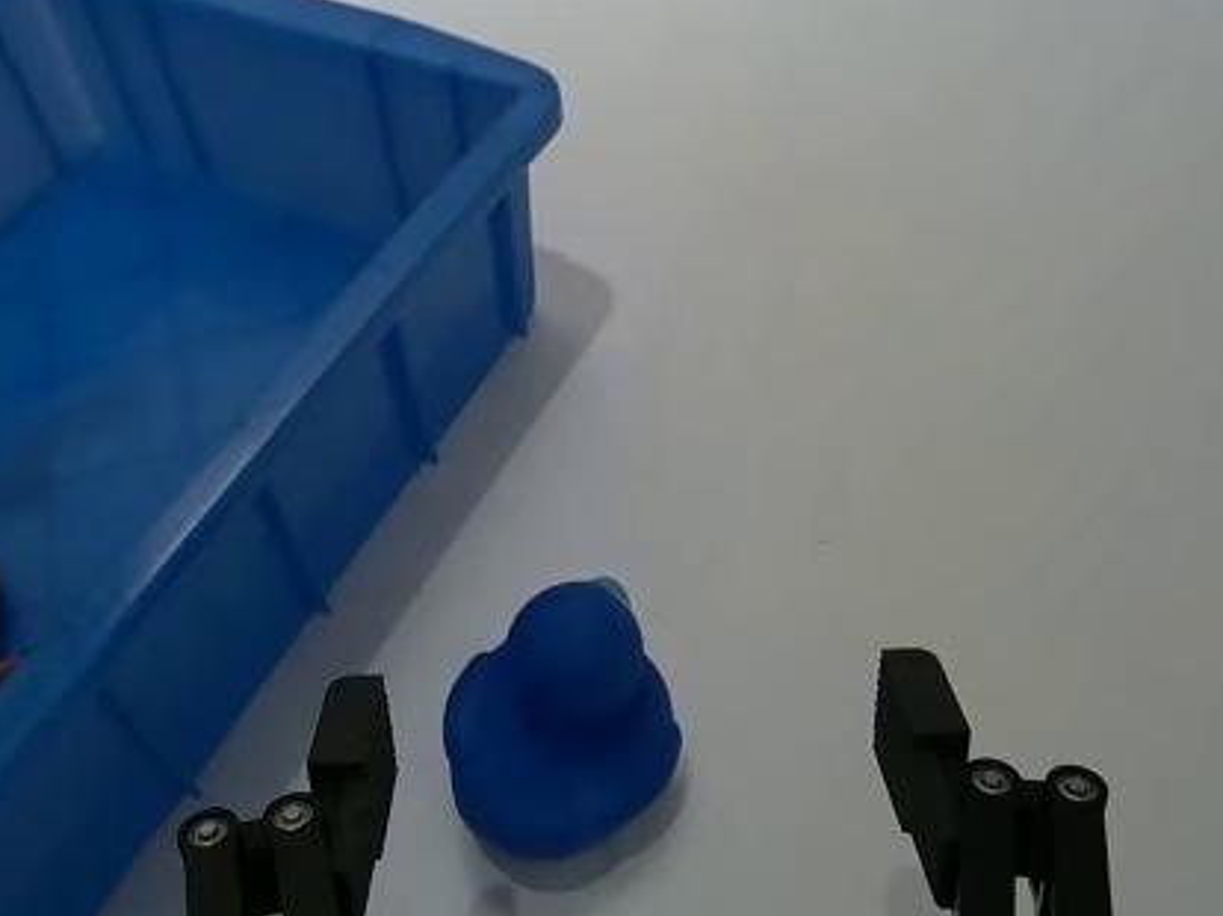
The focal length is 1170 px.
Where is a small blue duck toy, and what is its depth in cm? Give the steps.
Location: (562, 710)
Opposite edges: (450, 771), (663, 677)
Size in the image = √((663 − 450)² + (771 − 677)²) = 233 px
Actual size ≈ 4.7 cm
Depth = focal length × actual size / size in the image = 1170 × 4.7 / 233 = 23.6 cm
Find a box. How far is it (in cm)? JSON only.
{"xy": [403, 78], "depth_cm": 29.8}
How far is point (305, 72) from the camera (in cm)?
31.3
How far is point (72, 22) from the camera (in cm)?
34.0
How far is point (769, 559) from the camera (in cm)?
28.6
